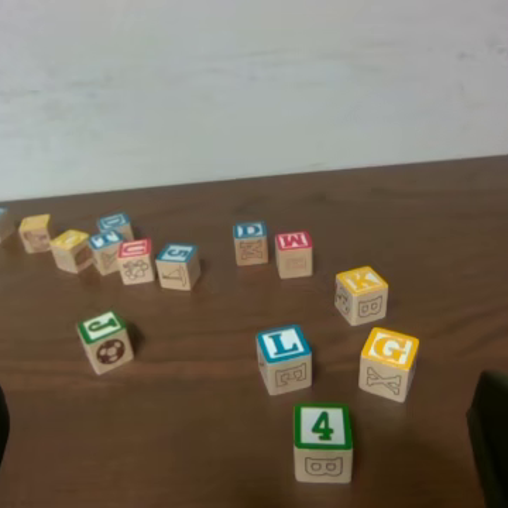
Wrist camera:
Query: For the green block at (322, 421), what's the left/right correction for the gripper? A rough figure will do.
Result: Right: 5 centimeters.
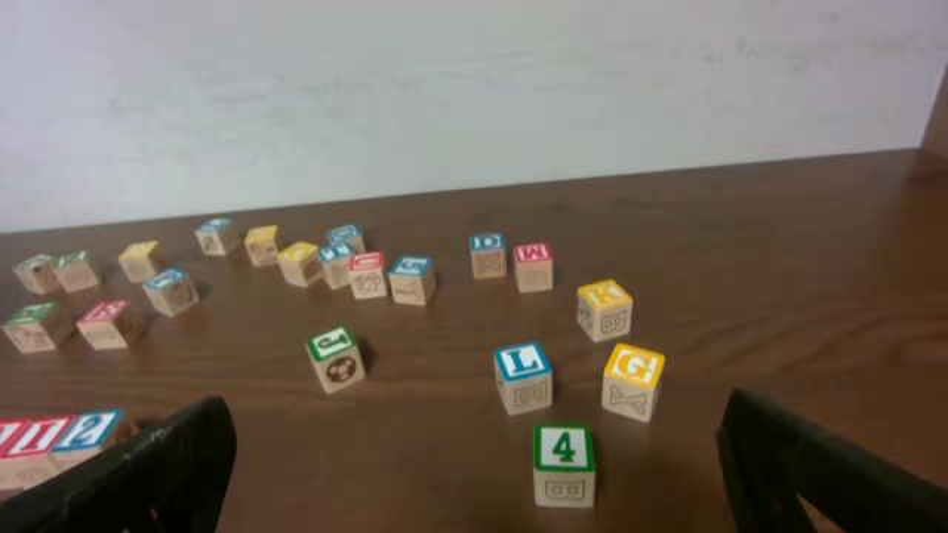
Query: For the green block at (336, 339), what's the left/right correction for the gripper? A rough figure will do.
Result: Left: 9 centimeters.
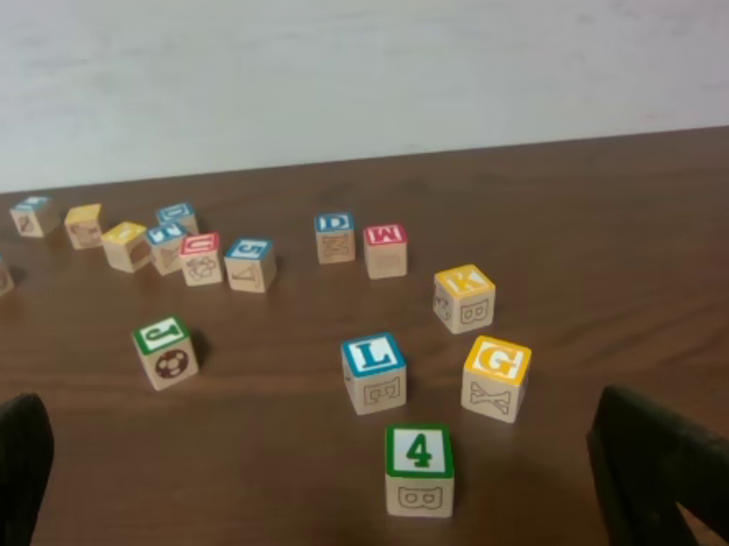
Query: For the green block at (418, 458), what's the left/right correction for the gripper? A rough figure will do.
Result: Right: 5 centimeters.
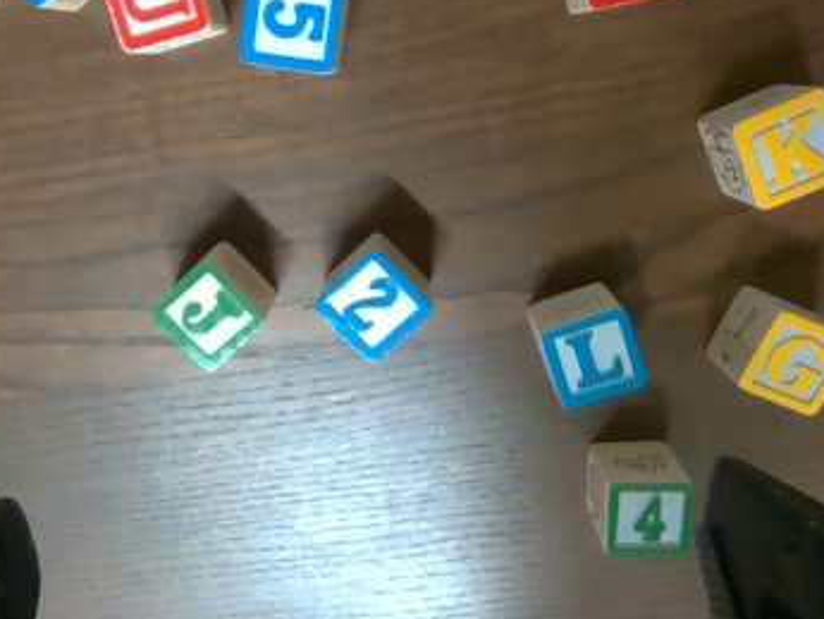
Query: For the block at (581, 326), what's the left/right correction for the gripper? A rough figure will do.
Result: Right: 8 centimeters.
